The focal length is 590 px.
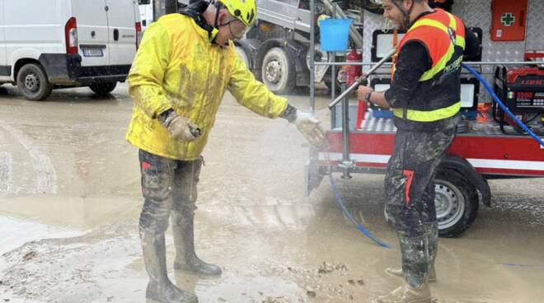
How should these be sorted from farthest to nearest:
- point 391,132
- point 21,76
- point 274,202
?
point 21,76, point 274,202, point 391,132

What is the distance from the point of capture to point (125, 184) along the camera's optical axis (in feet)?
20.1

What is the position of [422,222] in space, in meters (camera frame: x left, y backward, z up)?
(-0.93, -3.62, -0.44)

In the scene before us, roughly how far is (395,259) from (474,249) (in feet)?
2.20

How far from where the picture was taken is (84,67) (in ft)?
36.6

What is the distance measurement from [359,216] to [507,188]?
1.91 metres

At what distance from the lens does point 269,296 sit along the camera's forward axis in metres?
3.68

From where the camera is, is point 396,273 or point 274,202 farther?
point 274,202

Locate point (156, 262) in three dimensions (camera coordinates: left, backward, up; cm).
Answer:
(69, -349, -66)

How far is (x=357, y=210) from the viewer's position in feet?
17.7

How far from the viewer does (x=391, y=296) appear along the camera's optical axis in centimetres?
359

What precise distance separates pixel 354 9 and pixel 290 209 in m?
3.93

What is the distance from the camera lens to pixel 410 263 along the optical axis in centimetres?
353

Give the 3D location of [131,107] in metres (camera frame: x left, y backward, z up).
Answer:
(2.69, -11.20, 0.84)

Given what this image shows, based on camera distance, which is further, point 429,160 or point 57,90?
point 57,90

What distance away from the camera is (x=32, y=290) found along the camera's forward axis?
147 inches

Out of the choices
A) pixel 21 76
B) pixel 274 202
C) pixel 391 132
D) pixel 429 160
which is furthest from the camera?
pixel 21 76

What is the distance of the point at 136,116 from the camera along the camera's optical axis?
338 cm

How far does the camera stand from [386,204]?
11.9 ft

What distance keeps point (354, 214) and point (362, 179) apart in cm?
121

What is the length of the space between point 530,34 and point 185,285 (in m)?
4.66

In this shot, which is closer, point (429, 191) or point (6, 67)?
point (429, 191)

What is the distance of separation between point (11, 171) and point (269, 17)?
23.9 ft
